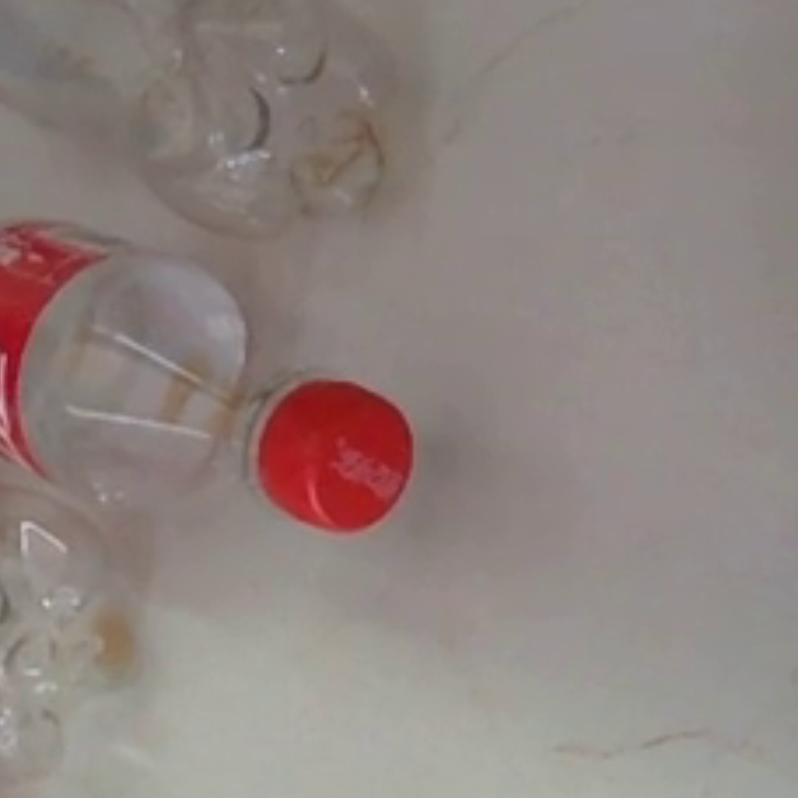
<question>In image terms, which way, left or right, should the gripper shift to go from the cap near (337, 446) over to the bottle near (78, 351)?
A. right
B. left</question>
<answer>B</answer>
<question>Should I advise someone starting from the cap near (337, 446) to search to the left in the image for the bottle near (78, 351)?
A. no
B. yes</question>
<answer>B</answer>
